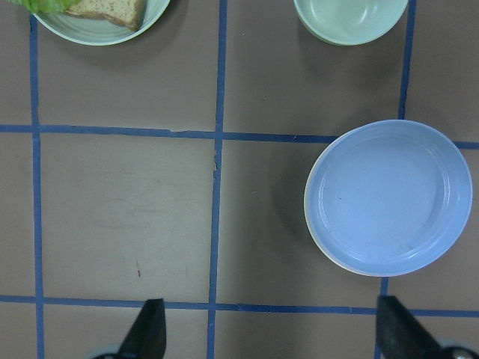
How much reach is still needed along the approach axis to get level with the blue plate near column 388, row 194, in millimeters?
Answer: The blue plate near column 388, row 194 is 318 millimeters ahead.
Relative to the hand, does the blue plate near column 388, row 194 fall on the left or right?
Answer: Should be right.
